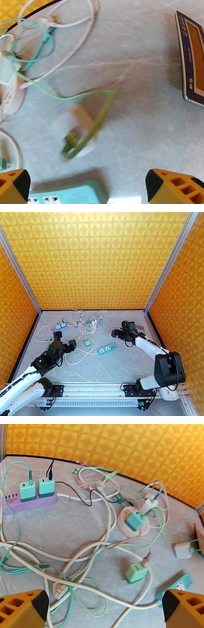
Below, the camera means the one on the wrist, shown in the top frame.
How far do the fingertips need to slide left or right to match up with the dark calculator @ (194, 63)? right by 128mm
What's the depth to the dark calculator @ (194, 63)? 111mm
